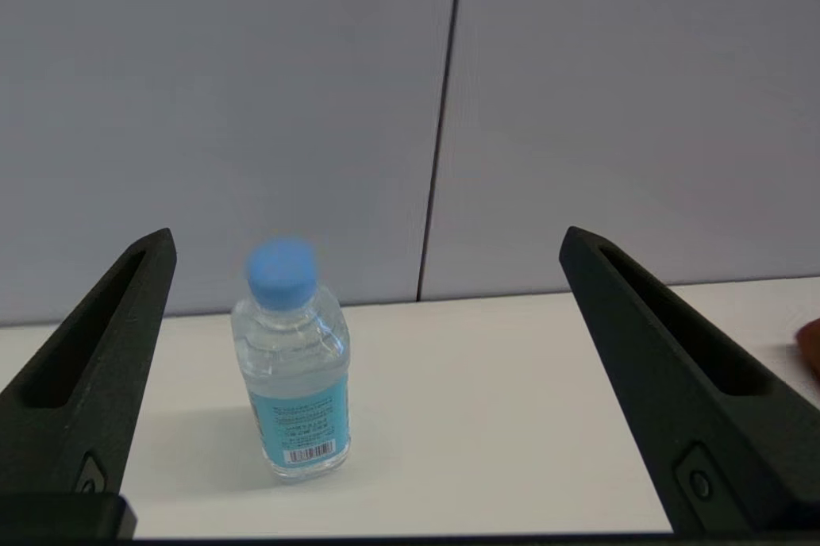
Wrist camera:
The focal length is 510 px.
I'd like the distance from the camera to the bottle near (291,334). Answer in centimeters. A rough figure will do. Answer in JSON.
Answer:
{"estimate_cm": 24}
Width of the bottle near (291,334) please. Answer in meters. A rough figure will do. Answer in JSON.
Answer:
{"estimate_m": 0.06}
